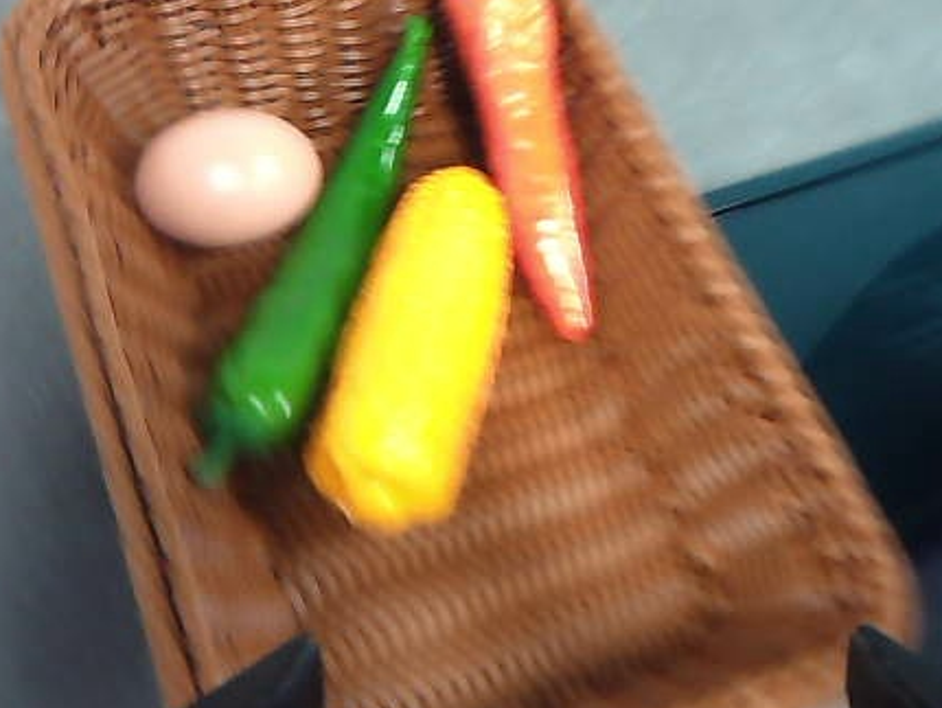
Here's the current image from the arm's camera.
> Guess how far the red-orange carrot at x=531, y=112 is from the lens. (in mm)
350 mm from the camera.
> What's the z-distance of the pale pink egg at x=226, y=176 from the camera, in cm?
Estimated at 32.5 cm.
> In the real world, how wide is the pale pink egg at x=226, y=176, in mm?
60 mm wide.
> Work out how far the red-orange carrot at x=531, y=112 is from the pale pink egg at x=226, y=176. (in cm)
Roughly 10.5 cm.
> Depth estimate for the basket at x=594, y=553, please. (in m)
Depth: 0.332 m.
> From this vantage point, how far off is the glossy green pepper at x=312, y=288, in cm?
32.0 cm or so.
